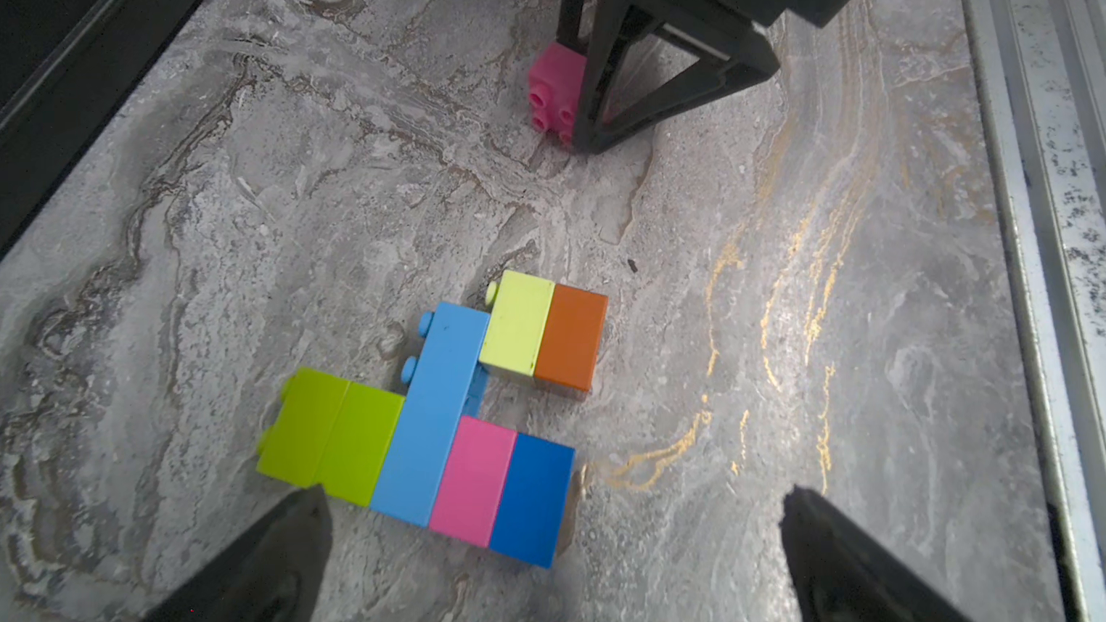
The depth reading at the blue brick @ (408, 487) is 0.149 m.
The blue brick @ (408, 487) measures 0.018 m across.
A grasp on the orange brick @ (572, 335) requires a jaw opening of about 0.019 m.
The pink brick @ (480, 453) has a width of 0.019 m.
